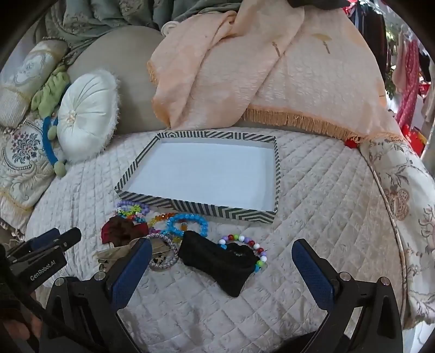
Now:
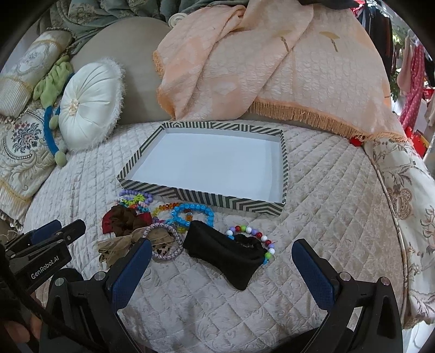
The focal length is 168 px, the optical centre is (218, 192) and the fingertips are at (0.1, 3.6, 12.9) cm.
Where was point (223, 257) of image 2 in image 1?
[216, 266]
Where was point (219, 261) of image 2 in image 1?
[213, 270]
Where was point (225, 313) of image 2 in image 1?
[219, 319]
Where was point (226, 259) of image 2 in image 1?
[219, 267]
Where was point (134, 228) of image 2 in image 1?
[132, 239]
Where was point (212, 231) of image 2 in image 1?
[205, 241]
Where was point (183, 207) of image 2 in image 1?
[178, 217]
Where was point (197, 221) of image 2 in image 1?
[190, 231]
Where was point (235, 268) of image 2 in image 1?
[228, 276]
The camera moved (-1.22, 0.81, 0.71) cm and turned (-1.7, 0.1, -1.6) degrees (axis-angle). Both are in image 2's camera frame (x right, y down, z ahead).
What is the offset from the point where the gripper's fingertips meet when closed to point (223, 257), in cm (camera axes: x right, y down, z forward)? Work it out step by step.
Match in image 1: (216, 266)
Lens distortion: small
Without the rotation = (216, 266) rotated by (1.7, -0.1, 1.6) degrees = (214, 260)
Shift in x = 214 - 223 = -9 px, too small to triangulate
Depth ≈ 18.8 cm
Right of the camera ≈ 0.6 cm
Down from the camera ≈ 7.7 cm
Offset = (right, down, depth) - fingertips = (0.6, 7.7, 18.8) - (0.1, 3.6, 12.9) = (0.5, 4.1, 5.9) cm
Is that point where the fingertips would close? no
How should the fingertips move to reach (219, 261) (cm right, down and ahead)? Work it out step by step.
Match in image 1: (213, 270)
Lens distortion: small
Without the rotation = (213, 270) rotated by (1.7, -0.1, 1.6) degrees = (211, 264)
Shift in x = 211 - 219 = -8 px, too small to triangulate
Depth ≈ 19.4 cm
Right of the camera ≈ 0.1 cm
Down from the camera ≈ 8.5 cm
Offset = (right, down, depth) - fingertips = (0.1, 8.5, 19.4) - (0.1, 3.6, 12.9) = (0.0, 4.9, 6.5) cm
Is that point where the fingertips would close? no
